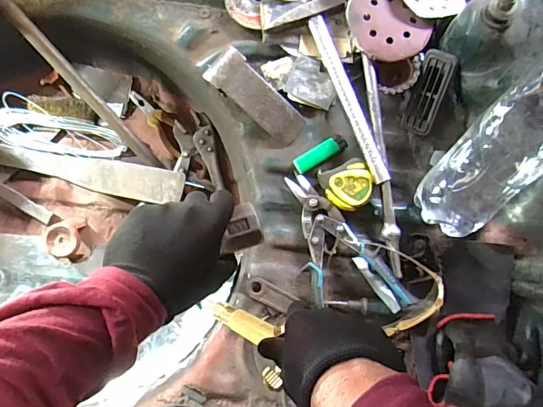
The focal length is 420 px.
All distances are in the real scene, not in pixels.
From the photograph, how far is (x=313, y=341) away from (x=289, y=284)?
0.878 feet

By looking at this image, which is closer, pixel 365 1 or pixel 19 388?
pixel 19 388

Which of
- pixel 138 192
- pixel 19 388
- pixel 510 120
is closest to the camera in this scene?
pixel 19 388

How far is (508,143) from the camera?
500 millimetres

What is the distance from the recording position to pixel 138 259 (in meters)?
0.36

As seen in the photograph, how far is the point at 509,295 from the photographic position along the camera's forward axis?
587 mm

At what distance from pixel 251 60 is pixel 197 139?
17.4 centimetres

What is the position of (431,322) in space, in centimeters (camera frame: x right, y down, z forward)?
(23.1, 17.1, 59.9)

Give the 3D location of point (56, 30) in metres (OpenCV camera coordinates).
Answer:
(-0.374, -0.301, 0.725)

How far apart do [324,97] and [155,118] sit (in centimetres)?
31.6

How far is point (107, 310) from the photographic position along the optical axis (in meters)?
0.30

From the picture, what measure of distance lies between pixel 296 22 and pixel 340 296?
1.318 ft

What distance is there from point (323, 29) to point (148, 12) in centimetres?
26.5

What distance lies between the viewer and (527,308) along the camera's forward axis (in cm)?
58.0

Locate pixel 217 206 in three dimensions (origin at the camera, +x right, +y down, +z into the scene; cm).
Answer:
(-5.0, 0.3, 38.8)

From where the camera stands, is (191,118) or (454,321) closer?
(454,321)

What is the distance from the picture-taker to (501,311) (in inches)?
23.54

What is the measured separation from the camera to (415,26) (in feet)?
1.92

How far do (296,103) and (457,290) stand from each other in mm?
366

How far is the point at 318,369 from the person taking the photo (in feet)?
1.03

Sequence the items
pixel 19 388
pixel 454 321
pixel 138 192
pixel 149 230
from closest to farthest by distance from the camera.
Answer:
pixel 19 388 → pixel 149 230 → pixel 454 321 → pixel 138 192

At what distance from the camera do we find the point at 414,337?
0.59m

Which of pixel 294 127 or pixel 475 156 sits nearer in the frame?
pixel 475 156
